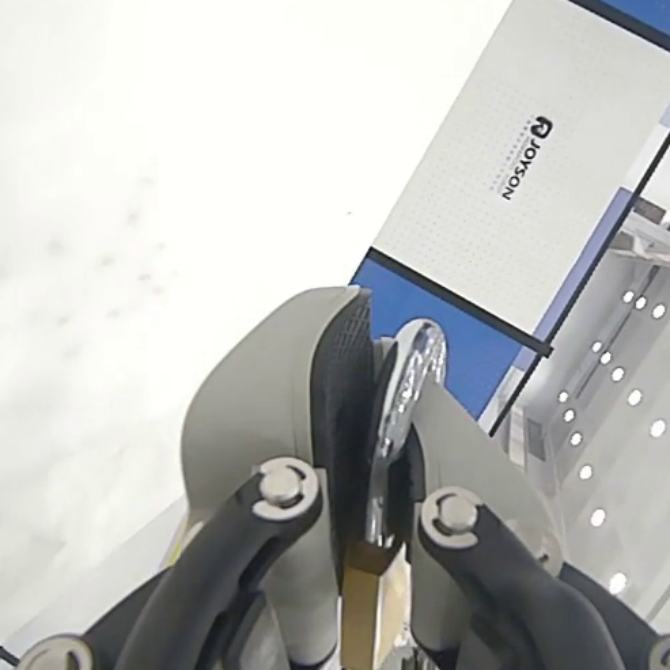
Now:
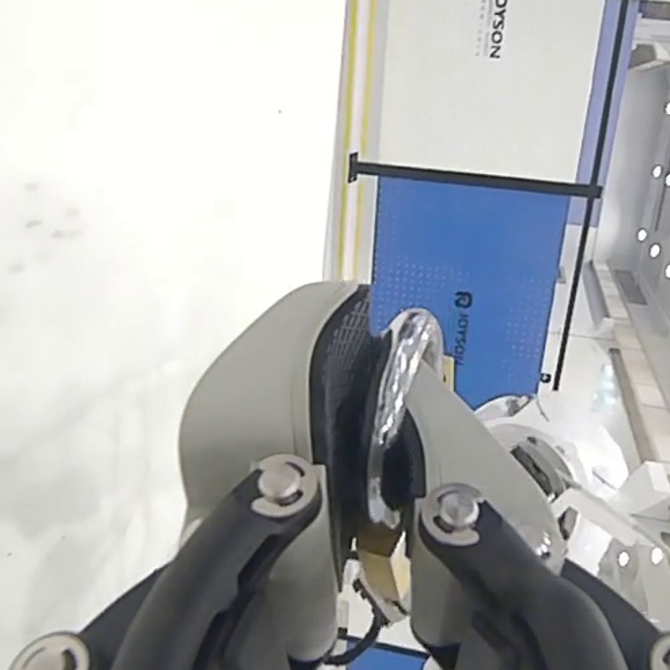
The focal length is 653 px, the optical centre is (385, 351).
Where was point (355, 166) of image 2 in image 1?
hidden
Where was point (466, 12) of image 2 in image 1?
[497, 151]
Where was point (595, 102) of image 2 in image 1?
[577, 272]
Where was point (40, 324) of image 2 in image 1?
[102, 361]
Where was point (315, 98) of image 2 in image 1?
[379, 206]
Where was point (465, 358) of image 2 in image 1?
hidden
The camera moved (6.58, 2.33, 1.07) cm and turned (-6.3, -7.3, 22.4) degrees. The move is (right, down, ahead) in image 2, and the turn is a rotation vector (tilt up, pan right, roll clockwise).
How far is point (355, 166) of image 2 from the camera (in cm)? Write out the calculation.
In image 1: hidden, so can't triangulate
Depth by eye ~ 310.8 cm
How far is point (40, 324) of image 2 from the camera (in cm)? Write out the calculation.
In image 1: (102, 361)
Lens distortion: small
With the camera's turn undone = (102, 361) rotated by (6.3, 7.3, -22.4) degrees = (205, 379)
Shift in x = 205 - 40 = 165 px
Pixels from centre = 205 - 385 = -180 px
Depth = (focal length * move right - pixels from centre * move ahead) / shift = (653 * 6.58 - (-180) * 1.07) / 165 = (4296.74 - (-192.6)) / 165 = 4489.34 / 165 = 27.2 cm
